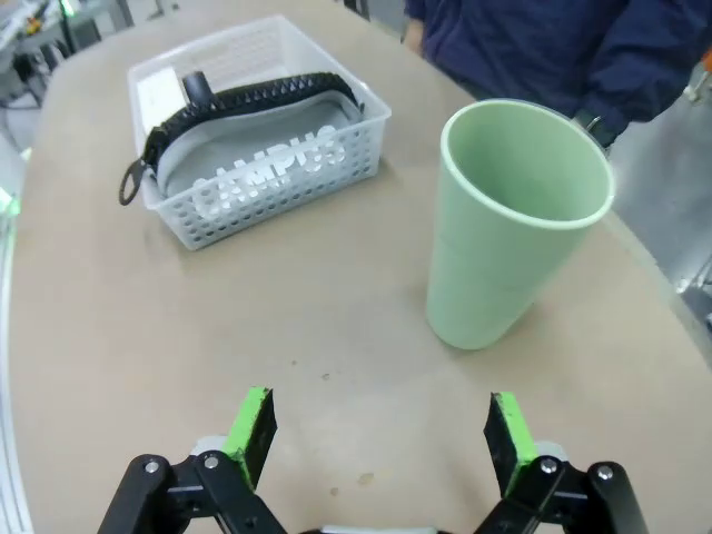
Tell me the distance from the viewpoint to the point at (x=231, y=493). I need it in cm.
8.3 cm
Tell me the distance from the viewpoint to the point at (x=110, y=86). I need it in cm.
50.3 cm
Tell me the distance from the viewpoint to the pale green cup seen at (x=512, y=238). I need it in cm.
15.3 cm
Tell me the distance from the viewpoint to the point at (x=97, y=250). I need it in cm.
34.1 cm
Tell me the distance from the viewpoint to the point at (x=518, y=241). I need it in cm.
15.3 cm
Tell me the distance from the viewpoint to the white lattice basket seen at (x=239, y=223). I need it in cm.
32.4 cm
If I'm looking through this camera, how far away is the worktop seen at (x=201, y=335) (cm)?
29.2 cm
